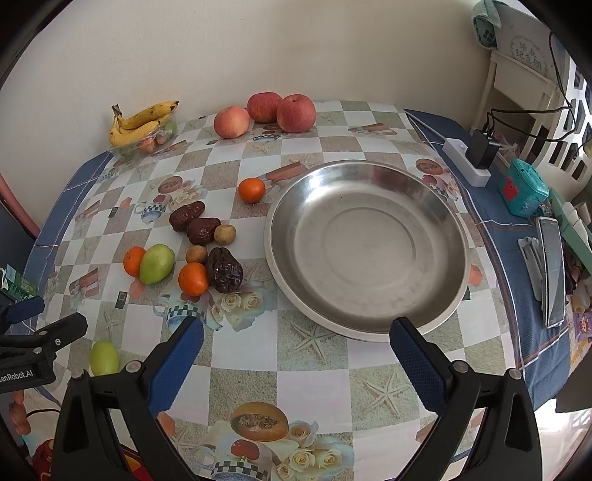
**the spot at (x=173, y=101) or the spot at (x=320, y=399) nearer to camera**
spot at (x=320, y=399)

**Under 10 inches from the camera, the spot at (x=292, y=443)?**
Yep

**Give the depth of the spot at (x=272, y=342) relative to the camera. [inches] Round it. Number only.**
8

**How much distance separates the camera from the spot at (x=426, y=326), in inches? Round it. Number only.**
7

